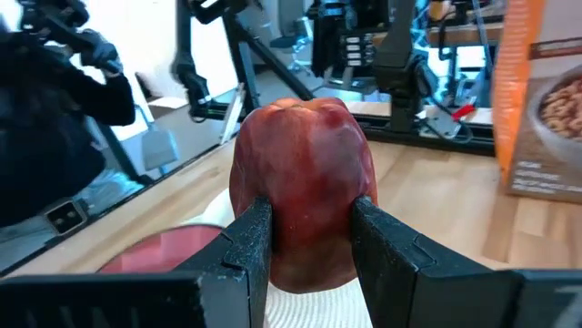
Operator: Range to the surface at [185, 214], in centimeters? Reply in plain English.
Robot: 46.8cm, roughly.
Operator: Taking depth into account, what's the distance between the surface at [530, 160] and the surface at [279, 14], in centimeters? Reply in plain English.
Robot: My estimate is 501.2cm.
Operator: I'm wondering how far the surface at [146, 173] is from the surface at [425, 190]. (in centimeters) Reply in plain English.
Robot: Around 74.2cm, point to point.
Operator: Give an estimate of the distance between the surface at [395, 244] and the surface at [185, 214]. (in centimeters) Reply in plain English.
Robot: They're about 44.4cm apart.
